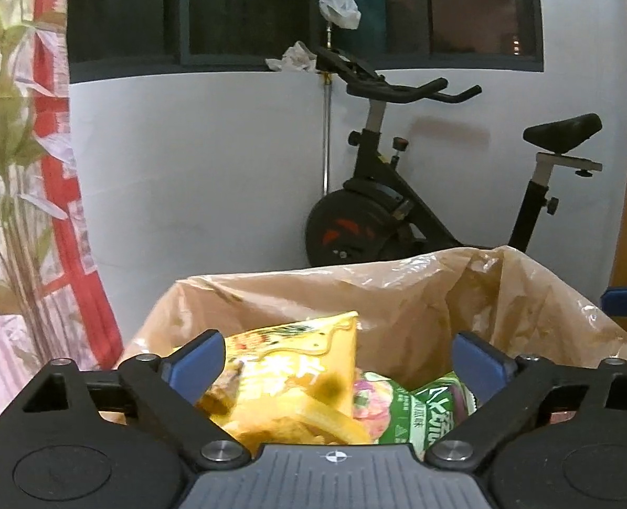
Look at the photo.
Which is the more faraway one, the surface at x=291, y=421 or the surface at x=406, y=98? surface at x=406, y=98
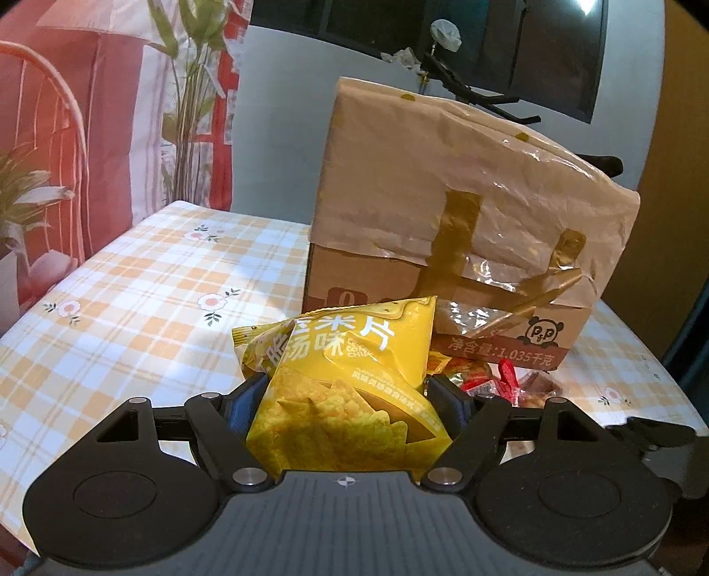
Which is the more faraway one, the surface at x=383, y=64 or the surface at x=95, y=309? surface at x=383, y=64
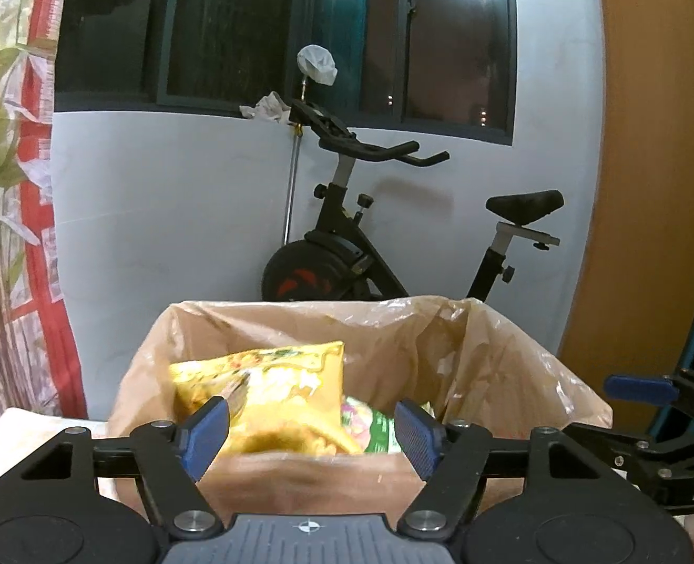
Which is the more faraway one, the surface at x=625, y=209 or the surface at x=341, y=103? surface at x=341, y=103
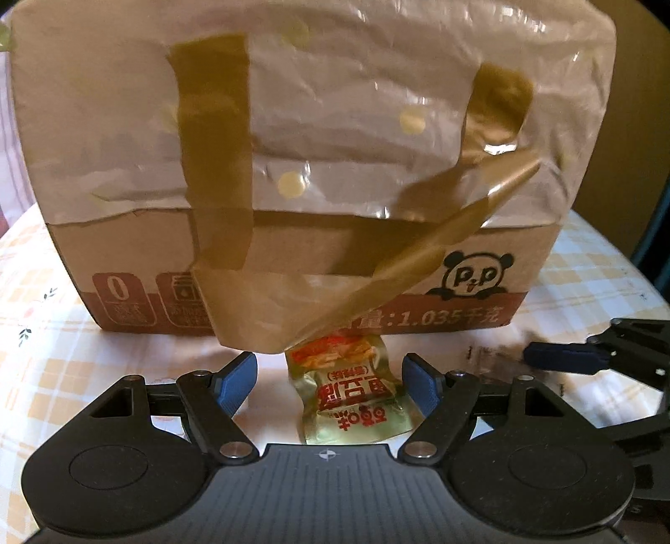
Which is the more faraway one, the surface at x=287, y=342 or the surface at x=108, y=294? surface at x=108, y=294
